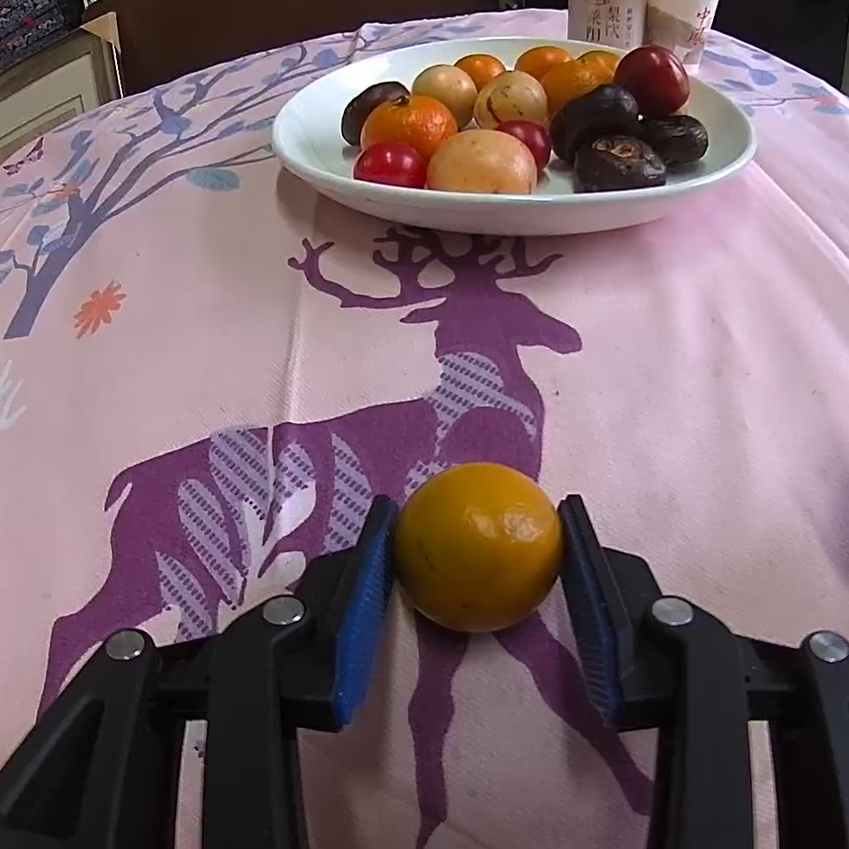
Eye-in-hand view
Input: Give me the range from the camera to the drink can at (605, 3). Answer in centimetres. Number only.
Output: 33.4
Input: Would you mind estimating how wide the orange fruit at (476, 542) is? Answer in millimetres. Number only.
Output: 35
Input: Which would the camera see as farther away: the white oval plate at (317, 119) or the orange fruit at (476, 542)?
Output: white oval plate
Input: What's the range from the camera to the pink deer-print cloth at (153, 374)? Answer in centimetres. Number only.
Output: 17.5
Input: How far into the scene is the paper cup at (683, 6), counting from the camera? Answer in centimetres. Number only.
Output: 33.1
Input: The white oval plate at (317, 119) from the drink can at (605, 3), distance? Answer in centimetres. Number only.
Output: 25.2
